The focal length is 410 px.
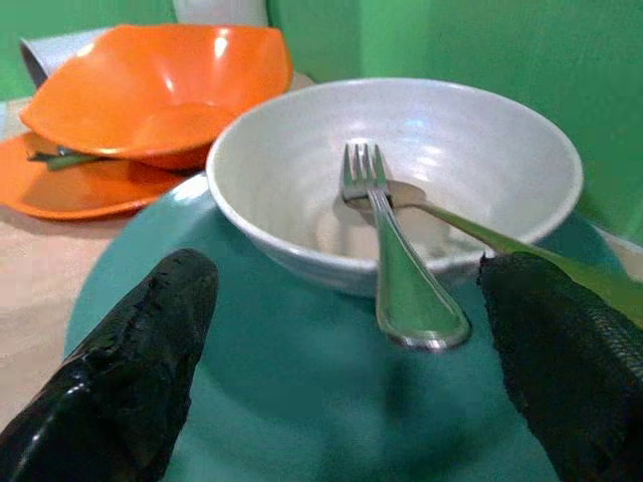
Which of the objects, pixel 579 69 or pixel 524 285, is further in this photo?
pixel 579 69

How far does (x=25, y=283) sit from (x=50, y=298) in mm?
24

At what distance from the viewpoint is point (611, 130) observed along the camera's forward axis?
0.18 meters

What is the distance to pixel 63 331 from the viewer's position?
188 millimetres

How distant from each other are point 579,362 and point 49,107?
328 millimetres

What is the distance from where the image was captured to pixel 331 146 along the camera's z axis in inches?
8.76

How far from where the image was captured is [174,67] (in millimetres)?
338

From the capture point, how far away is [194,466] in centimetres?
12.5

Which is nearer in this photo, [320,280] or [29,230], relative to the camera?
[320,280]

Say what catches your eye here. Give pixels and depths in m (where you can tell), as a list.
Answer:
- fork [397, 257]
- teal plate [300, 421]: 0.140 m
- white bowl [300, 171]: 0.216 m

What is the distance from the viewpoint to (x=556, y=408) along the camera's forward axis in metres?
0.07

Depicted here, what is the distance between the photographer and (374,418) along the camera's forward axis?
13.8cm

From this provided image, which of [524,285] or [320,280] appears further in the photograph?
[320,280]

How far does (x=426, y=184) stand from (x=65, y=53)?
296mm

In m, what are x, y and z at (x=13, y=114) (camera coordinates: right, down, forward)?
(-0.327, -0.130, 0.428)

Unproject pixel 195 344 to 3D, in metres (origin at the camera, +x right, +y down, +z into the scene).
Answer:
(-0.026, 0.022, 0.084)

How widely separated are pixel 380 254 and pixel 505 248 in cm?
3.7

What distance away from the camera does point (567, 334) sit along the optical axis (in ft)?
0.22
